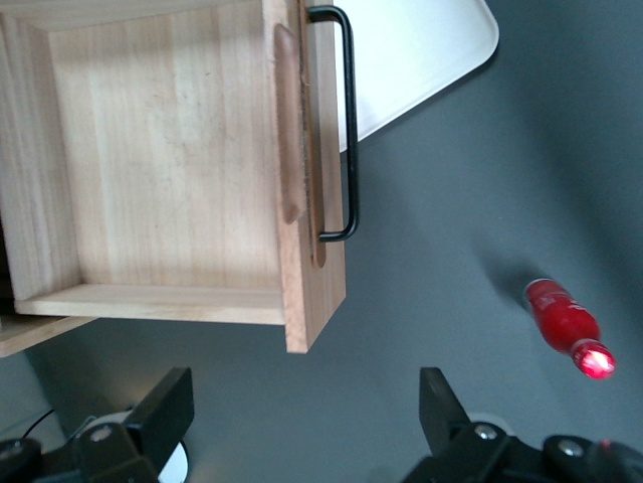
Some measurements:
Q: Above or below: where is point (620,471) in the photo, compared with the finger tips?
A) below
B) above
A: A) below
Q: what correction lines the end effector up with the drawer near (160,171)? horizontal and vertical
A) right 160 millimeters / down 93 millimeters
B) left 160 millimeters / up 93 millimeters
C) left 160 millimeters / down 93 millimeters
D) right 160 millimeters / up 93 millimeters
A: B) left 160 millimeters / up 93 millimeters
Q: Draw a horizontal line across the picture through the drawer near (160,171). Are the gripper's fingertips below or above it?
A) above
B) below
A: B) below
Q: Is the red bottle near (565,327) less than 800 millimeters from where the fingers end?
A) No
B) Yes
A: B) Yes
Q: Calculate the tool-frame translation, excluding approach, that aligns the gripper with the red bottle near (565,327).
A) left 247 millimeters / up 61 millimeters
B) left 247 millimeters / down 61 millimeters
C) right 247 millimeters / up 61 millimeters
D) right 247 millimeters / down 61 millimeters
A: D) right 247 millimeters / down 61 millimeters
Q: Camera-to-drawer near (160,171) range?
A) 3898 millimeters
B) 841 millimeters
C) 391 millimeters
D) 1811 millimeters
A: C) 391 millimeters
